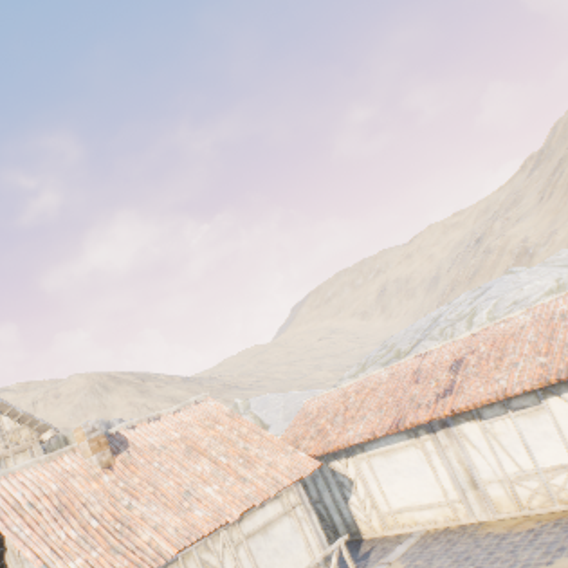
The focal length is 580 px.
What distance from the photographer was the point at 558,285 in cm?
2933

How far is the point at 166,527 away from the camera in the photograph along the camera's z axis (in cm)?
1152

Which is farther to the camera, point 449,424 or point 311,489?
point 311,489

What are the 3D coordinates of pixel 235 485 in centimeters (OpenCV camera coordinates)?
(-116, 492, 1340)

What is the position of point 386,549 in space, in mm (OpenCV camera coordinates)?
(2830, 7434, 15859)

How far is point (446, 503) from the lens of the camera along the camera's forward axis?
51.9 feet

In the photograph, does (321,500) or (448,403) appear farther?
(321,500)

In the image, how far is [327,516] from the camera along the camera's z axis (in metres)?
18.2

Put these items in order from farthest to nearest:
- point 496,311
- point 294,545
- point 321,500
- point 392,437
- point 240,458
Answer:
point 496,311, point 321,500, point 392,437, point 240,458, point 294,545

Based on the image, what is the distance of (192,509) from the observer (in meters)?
12.2

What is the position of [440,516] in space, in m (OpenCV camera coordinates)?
(4.21, 6.44, 15.98)

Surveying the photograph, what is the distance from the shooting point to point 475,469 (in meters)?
15.2

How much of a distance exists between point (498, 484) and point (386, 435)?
9.92 ft

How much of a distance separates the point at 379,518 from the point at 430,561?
10.9ft

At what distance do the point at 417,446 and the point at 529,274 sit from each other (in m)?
18.8

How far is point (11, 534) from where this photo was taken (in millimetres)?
10224

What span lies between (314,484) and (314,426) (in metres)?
1.88

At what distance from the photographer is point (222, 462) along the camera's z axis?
1418cm

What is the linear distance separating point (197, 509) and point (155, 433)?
3202mm

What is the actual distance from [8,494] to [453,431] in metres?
11.1

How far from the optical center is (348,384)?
20.8 m

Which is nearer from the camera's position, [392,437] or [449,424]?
[449,424]

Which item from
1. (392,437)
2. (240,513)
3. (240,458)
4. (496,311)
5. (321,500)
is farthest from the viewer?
(496,311)
